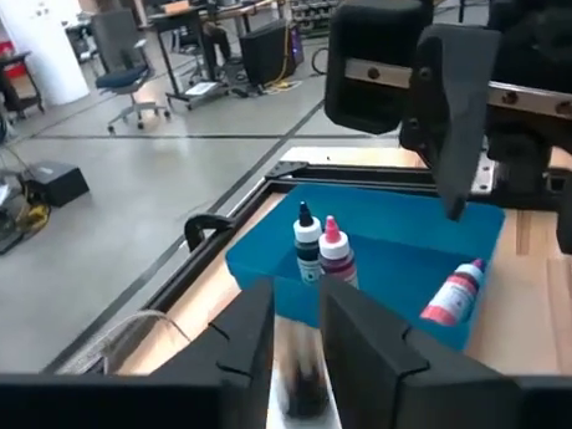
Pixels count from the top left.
Camera-to-pixel (x=190, y=31) range?
Answer: 4.21 meters
Which is more close to camera, pixel (x=460, y=139) or pixel (x=311, y=41)?
Answer: Pixel (x=460, y=139)
Tell me the distance from the viewpoint to pixel (x=253, y=66).
Answer: 4.23 meters
Pick the farther one: pixel (x=24, y=391) or pixel (x=134, y=117).
Answer: Pixel (x=134, y=117)
what is distance between pixel (x=24, y=172) and pixel (x=311, y=41)
Answer: 3.82 meters
